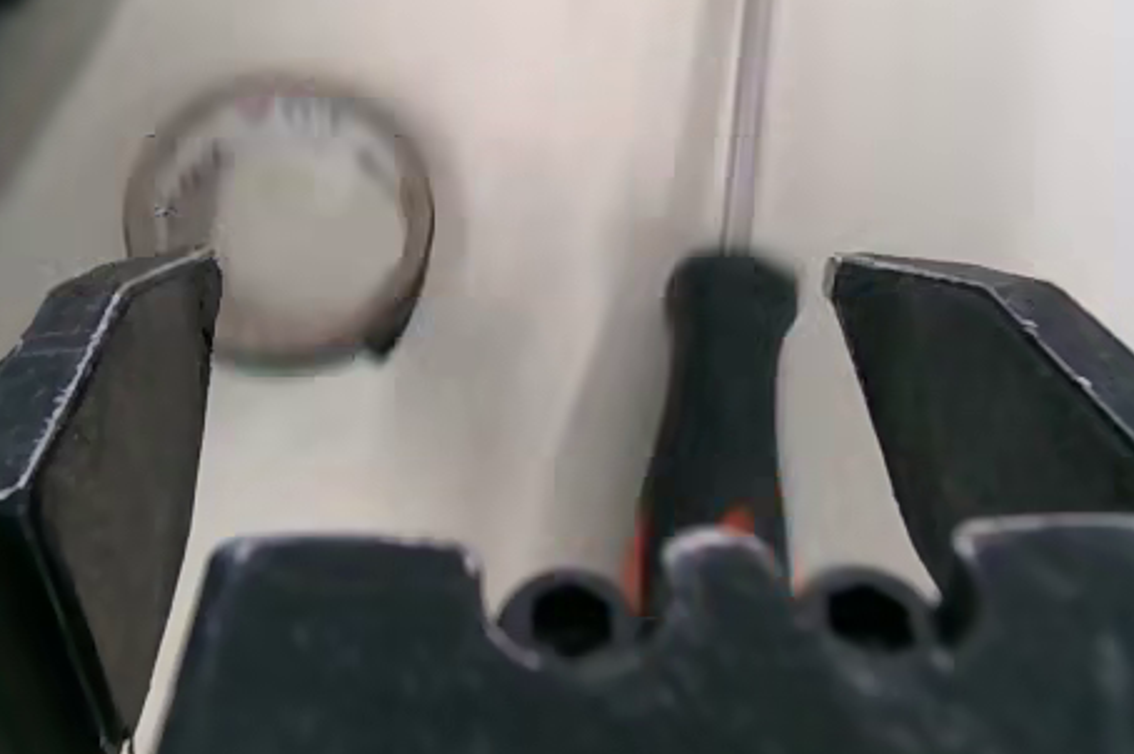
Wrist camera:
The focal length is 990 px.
To grab the small tape roll at (285, 215) from the side while staying clear of the black-and-orange screwdriver at (725, 298), approach from its right or left side, camera's view?
a) left
b) right
a
If this photo were flipped horizontally, which side would the small tape roll at (285, 215) be on, right or left?
a) left
b) right
b
